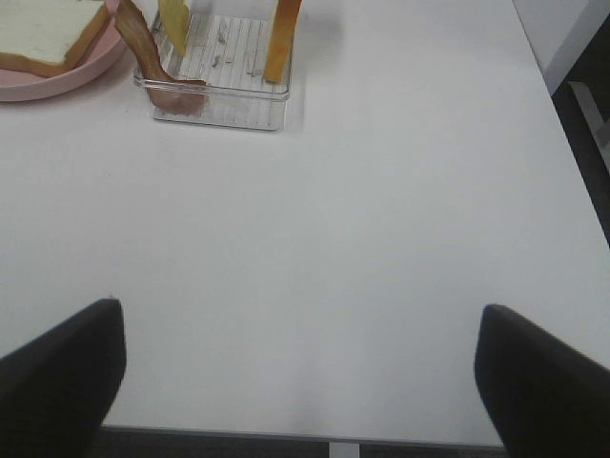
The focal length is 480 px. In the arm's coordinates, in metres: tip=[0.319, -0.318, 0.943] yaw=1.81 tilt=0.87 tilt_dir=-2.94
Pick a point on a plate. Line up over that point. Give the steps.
Plate: at (20, 86)
Going straight down, the gripper lands at: (280, 421)
Offset right in the picture ~ -0.227 m
Offset up in the picture ~ 0.261 m
Picture right, in the arm's axes = (cos(yaw), sin(yaw)) = (cos(1.81), sin(1.81)) = (-0.237, 0.972)
Picture up, in the arm's axes = (-sin(yaw), cos(yaw)) = (-0.972, -0.237)
Move = offset right * picture right + offset up * picture up = -0.227 * (-0.237, 0.972) + 0.261 * (-0.972, -0.237) = (-0.200, -0.283) m
Goal = tip + move = (0.319, -0.318) + (-0.200, -0.283) = (0.119, -0.601) m
Length of the move = sqrt((-0.200)**2 + (-0.283)**2) = 0.347 m
Lined up before the move (within 0.02 m)? 0.347 >= 0.02, so no
